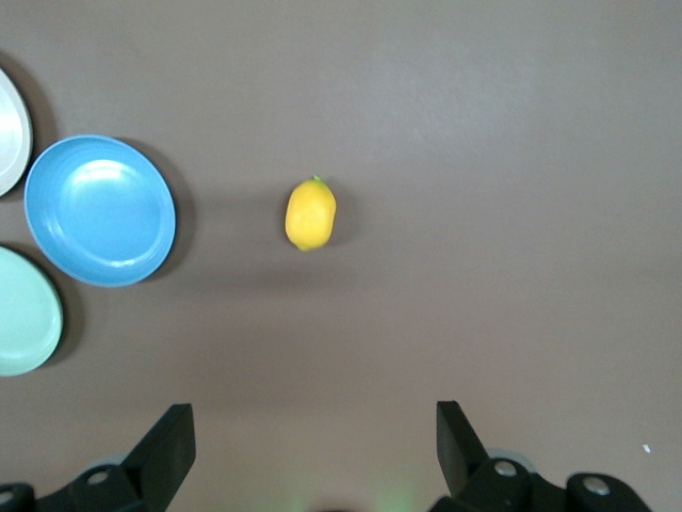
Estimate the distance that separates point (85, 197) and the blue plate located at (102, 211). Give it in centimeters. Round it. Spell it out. three centimetres
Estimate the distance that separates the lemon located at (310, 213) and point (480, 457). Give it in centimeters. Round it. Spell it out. forty centimetres
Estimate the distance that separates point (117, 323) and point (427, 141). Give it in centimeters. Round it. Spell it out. fifty-one centimetres
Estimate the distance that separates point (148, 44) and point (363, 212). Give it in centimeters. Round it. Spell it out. thirty-four centimetres
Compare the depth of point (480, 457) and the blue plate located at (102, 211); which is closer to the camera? point (480, 457)
